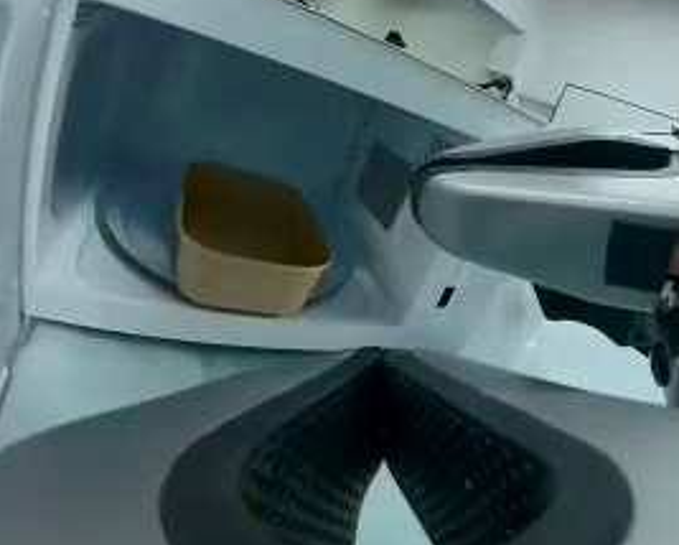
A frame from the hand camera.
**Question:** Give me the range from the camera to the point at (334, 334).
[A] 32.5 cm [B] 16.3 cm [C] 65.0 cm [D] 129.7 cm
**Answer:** [A]

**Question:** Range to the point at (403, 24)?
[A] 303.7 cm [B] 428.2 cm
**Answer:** [B]

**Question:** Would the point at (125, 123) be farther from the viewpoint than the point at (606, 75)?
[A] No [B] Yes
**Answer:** [A]

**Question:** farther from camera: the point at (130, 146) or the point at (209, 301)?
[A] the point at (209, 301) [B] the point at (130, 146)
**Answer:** [B]

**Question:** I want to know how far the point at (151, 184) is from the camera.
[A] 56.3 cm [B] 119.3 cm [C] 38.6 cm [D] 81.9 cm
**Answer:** [C]

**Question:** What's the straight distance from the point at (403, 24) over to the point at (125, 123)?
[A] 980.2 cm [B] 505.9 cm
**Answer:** [B]

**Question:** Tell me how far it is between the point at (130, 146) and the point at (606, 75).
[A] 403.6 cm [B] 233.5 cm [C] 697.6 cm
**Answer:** [A]

